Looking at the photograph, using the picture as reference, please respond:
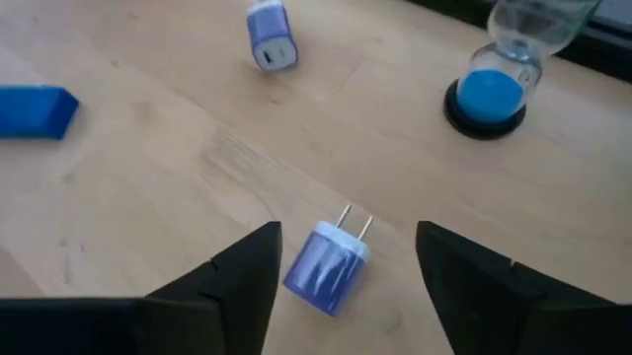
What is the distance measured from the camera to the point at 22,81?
0.826 ft

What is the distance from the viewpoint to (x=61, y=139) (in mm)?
223

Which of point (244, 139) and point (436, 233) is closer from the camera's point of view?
point (436, 233)

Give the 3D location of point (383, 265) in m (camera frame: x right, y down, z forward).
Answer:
(0.034, 0.045, 0.165)

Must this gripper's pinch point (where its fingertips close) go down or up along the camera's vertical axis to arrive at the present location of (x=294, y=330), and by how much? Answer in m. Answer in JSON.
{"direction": "down", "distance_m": 0.057}

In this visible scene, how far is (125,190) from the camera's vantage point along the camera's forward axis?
20.0 cm

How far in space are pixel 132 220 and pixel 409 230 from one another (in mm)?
162

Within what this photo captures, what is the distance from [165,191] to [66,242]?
2.53 inches

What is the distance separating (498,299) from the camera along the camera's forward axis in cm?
6.5

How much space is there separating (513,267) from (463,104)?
137 millimetres

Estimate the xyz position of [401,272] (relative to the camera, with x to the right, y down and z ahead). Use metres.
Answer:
(0.043, 0.048, 0.163)

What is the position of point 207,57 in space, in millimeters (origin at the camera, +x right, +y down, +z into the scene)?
(-83, -92, 241)

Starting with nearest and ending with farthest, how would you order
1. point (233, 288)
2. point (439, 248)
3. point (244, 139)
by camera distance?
1. point (233, 288)
2. point (439, 248)
3. point (244, 139)

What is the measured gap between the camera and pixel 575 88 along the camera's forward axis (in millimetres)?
196

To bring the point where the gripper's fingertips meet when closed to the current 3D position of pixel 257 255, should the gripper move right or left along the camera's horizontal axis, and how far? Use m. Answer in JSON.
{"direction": "left", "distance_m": 0.025}

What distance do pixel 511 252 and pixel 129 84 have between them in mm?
274

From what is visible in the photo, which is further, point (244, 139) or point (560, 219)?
point (244, 139)

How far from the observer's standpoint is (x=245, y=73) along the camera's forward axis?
0.23 meters

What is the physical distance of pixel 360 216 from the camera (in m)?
0.18

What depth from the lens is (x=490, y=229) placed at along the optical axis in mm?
166

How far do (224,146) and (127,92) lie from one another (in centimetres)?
9.6

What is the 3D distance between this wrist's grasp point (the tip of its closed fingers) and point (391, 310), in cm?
7.0

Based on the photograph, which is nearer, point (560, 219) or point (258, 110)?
point (560, 219)

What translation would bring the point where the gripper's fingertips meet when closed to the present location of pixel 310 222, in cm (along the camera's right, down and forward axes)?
(-1.5, 0.6, 7.0)

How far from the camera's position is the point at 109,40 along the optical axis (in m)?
0.26

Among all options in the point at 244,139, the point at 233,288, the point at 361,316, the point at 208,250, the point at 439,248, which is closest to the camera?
the point at 233,288

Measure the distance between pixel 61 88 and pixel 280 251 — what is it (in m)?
0.22
